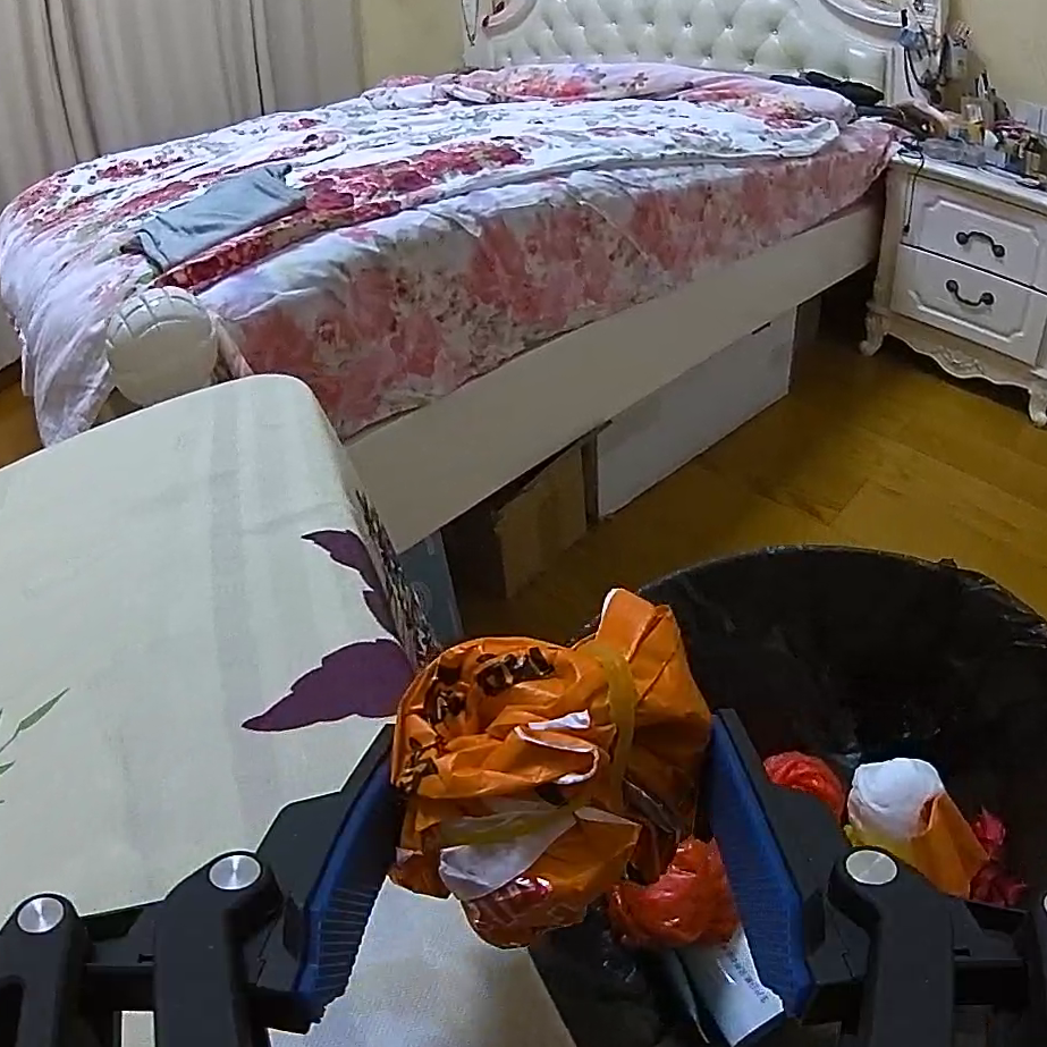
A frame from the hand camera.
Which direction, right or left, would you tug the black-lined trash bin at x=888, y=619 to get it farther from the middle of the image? right
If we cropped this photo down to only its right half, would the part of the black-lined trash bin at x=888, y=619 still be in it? yes
